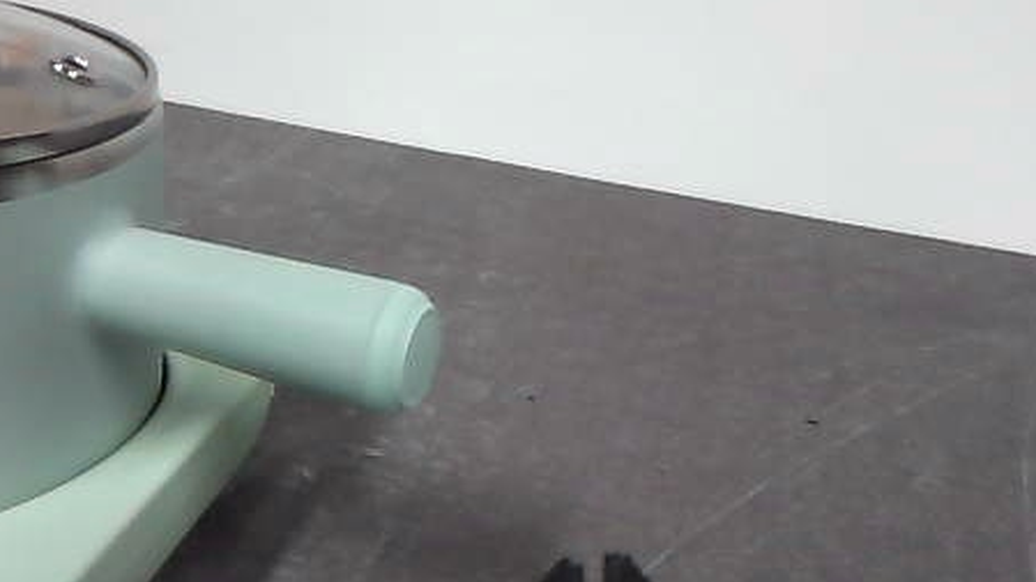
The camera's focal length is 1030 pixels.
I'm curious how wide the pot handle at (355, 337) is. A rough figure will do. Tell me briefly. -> About 27 millimetres.
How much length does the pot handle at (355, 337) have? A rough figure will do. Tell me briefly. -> Looks like 86 millimetres.
